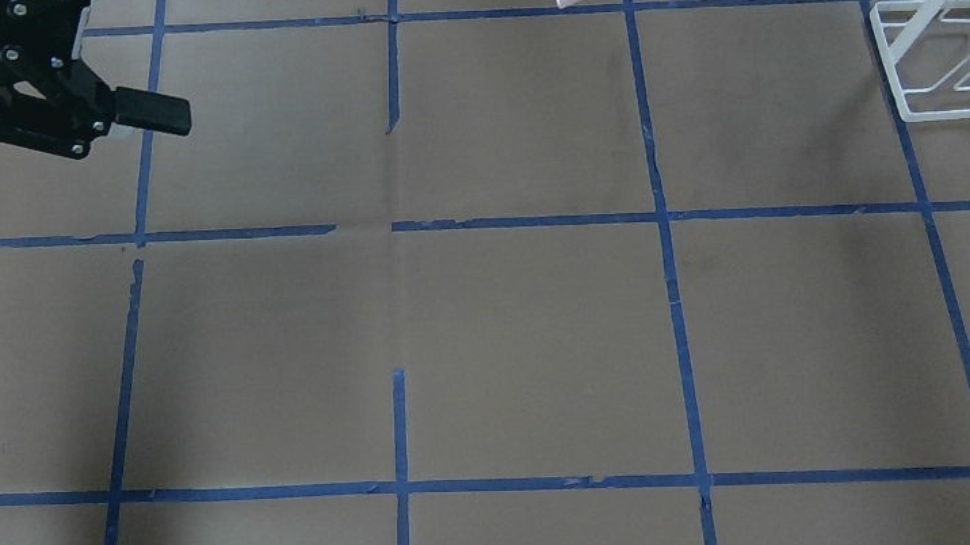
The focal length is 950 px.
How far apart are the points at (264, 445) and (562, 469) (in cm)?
25.1
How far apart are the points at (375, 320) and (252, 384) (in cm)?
12.3
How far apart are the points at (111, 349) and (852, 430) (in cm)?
63.8
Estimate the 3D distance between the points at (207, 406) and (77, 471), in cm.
12.0
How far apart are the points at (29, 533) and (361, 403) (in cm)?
29.5
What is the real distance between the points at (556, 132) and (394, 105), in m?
0.160
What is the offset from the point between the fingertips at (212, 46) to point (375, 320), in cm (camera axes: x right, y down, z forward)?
7.8, 16.3, 40.0
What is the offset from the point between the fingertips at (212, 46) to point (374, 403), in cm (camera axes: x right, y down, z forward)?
7.7, 23.1, 36.5
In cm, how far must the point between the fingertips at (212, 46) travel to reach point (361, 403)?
44.0
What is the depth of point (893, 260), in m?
0.842
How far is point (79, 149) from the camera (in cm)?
46.8
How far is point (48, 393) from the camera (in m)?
0.835
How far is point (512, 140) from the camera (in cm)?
91.4
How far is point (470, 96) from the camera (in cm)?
93.9
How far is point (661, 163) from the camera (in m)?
0.899
